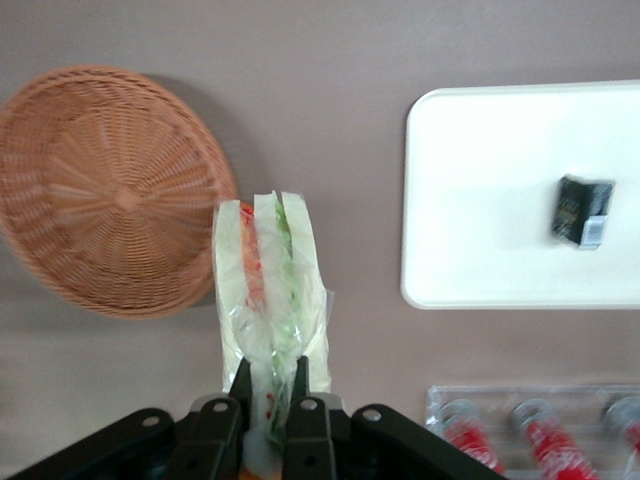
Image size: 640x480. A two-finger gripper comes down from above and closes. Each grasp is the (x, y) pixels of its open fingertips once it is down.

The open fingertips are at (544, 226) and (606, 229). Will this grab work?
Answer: Yes

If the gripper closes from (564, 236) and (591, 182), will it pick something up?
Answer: No

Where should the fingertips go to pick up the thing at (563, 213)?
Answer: [[547, 206], [609, 217]]

